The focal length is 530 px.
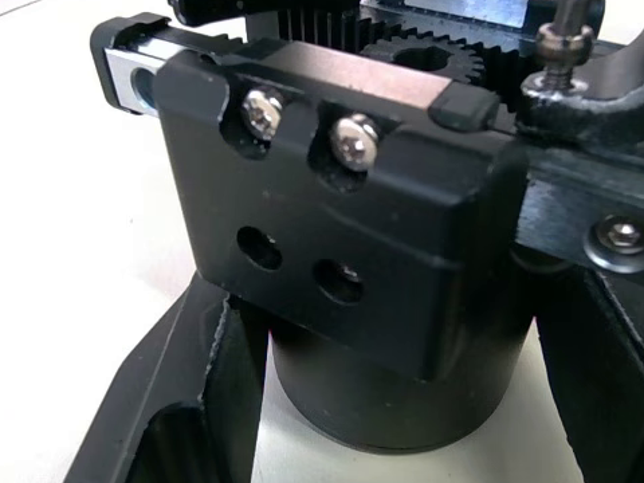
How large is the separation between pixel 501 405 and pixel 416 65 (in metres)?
0.065

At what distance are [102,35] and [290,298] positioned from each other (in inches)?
1.73

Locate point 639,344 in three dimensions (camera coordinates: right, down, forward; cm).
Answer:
(3.6, 1.2, 5.9)

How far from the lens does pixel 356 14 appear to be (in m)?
0.076

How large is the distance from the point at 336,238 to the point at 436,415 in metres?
0.041

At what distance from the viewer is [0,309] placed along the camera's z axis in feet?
0.389

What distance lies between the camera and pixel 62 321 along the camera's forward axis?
116 millimetres

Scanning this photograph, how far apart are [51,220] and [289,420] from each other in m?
0.085

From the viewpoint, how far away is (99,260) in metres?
0.128

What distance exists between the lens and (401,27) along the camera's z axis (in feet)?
0.239

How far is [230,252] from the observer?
60mm

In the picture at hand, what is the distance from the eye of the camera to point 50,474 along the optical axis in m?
0.092

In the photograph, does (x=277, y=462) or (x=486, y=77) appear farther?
(x=277, y=462)

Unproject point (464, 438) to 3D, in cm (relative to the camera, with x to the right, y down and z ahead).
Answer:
(2.5, 3.5, 9.4)

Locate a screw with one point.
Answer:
(562, 39)

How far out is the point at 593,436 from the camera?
0.221 feet

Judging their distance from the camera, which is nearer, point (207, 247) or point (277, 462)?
point (207, 247)

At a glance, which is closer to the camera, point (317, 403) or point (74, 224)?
point (317, 403)
